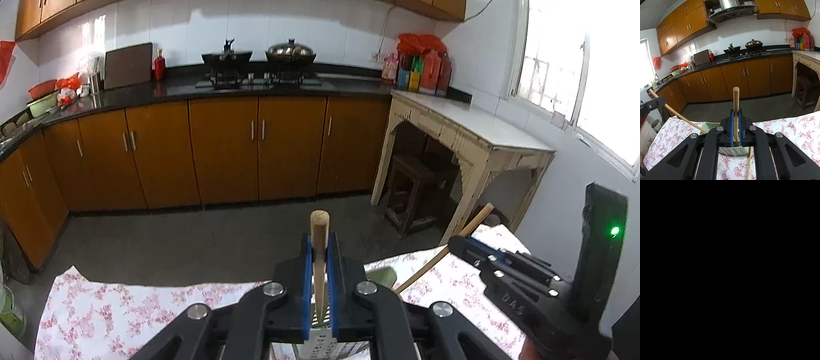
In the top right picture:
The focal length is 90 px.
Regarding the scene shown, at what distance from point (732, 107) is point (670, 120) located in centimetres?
108.9

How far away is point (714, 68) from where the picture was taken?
1.369 m

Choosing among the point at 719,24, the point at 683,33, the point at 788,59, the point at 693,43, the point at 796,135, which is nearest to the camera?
the point at 796,135

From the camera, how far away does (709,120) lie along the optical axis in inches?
53.50

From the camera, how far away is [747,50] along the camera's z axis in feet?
4.835

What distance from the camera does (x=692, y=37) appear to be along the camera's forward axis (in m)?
1.532

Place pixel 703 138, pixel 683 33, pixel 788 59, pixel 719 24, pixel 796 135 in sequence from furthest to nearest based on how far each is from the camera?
pixel 719 24 → pixel 683 33 → pixel 788 59 → pixel 796 135 → pixel 703 138

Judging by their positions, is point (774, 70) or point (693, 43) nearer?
point (774, 70)

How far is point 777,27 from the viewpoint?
1.216 m

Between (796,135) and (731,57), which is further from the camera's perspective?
(731,57)

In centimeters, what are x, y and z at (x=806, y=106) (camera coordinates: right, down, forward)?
(110.3, 23.7, 85.5)

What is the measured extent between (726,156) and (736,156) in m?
0.042

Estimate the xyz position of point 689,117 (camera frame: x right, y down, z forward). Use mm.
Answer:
(-843, 546, 1552)

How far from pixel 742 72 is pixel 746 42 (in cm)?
75.2

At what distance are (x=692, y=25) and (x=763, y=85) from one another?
176.9 cm

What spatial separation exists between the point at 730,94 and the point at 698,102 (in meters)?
0.864

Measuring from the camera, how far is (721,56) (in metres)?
1.794

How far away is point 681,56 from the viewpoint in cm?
199.3

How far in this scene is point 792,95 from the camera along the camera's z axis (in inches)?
47.45

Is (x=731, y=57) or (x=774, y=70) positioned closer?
(x=774, y=70)

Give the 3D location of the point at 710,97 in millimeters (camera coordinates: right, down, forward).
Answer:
(-393, 159, 1716)

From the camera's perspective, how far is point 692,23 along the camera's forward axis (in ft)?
3.857

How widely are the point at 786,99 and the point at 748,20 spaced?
170.4cm
